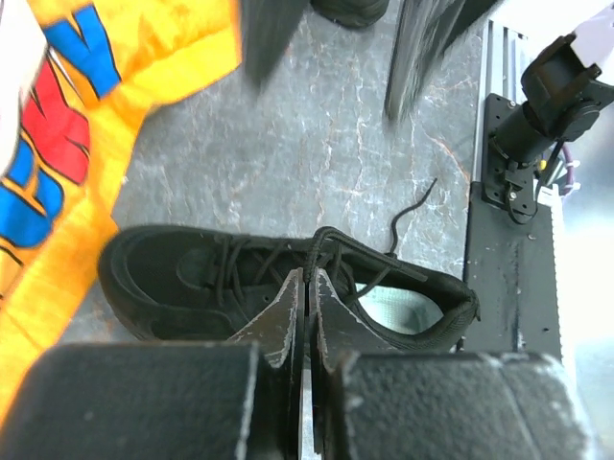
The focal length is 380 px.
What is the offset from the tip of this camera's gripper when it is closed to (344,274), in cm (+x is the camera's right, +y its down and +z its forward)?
(2.3, 0.9, 9.4)

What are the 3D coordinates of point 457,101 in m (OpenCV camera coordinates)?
(0.207, -0.187, 0.537)

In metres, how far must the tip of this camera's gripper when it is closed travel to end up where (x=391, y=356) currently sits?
0.116

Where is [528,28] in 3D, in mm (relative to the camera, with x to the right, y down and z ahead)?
(384, -362, 662)

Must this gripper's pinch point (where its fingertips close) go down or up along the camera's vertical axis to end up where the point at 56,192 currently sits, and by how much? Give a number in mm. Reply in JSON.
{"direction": "up", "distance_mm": 47}

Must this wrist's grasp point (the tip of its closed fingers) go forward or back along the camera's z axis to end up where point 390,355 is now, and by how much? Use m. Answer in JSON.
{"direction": "back", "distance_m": 0.115}

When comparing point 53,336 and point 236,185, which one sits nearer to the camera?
point 53,336

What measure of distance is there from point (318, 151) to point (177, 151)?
0.151 metres

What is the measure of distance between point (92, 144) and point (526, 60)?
2.209 feet

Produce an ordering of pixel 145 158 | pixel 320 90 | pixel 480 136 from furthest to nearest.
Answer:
pixel 480 136, pixel 320 90, pixel 145 158

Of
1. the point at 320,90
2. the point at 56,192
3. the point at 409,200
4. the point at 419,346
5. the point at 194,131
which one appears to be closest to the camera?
the point at 419,346

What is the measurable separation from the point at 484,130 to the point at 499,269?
0.681 feet

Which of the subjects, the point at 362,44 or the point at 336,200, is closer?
the point at 336,200

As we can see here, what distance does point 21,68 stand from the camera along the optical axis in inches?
9.39

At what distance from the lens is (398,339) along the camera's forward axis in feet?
0.816

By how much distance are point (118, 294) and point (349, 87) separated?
1.223 ft

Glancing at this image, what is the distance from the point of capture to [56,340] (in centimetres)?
27.6

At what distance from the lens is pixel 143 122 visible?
14.96 inches

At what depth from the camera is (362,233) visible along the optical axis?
0.392 meters

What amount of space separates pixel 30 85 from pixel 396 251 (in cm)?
33.3

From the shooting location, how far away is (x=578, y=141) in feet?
1.874

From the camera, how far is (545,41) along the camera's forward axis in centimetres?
67.2

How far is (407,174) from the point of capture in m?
0.446

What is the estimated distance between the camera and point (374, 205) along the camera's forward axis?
41.2 cm

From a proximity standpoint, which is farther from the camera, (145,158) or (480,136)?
(480,136)

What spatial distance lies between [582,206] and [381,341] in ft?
1.815

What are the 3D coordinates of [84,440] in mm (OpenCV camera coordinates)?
(-18, 17, 29)
